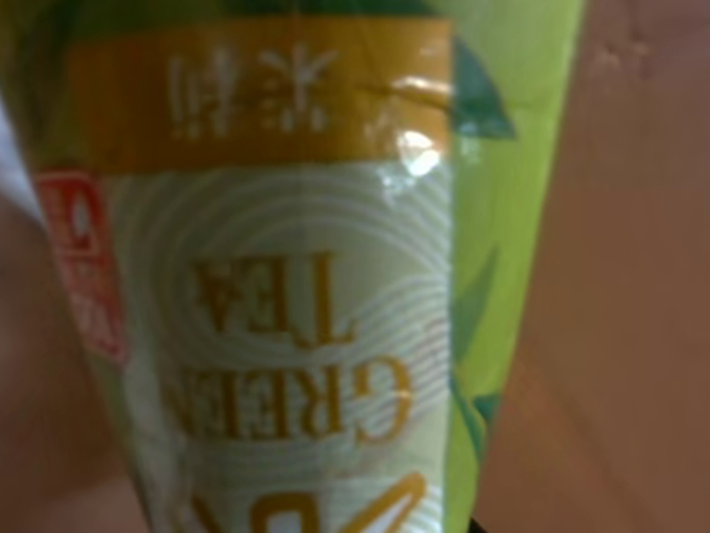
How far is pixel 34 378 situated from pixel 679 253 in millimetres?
283

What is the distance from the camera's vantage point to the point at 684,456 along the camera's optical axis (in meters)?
0.347

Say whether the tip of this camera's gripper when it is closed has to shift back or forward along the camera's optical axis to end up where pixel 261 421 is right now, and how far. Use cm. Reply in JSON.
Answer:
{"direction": "back", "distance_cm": 4.4}

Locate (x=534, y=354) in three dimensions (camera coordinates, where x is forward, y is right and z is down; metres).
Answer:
(0.345, 0.125, 0.062)

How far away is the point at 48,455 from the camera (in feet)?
0.505

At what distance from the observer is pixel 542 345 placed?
342 millimetres

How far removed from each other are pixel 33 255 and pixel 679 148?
25.5 cm

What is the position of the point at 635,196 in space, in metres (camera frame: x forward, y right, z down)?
(0.233, 0.131, -0.033)

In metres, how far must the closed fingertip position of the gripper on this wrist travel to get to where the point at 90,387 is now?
0.111

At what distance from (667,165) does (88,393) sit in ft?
0.828

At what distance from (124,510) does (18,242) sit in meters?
0.102

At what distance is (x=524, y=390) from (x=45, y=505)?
286 mm

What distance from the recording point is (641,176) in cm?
22.6

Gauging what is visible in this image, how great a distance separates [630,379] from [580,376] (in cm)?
3.2

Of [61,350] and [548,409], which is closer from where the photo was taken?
[61,350]

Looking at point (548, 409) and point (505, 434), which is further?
point (548, 409)

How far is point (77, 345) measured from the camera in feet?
0.531

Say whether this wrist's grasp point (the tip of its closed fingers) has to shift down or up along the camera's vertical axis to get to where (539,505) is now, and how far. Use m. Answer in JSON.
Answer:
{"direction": "down", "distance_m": 0.131}

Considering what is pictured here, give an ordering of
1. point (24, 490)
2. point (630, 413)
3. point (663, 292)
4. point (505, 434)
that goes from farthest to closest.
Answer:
point (630, 413)
point (505, 434)
point (663, 292)
point (24, 490)

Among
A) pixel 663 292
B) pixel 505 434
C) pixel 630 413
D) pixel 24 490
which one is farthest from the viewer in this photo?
pixel 630 413

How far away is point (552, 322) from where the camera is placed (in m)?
0.322

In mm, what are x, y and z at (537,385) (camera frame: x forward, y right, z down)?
(348, 128, 84)

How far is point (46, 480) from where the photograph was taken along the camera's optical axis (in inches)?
6.03

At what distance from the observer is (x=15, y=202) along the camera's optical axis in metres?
0.152

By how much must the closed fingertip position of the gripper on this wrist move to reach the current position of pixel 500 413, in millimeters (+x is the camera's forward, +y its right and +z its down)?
(222, 101, 61)

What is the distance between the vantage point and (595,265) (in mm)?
274
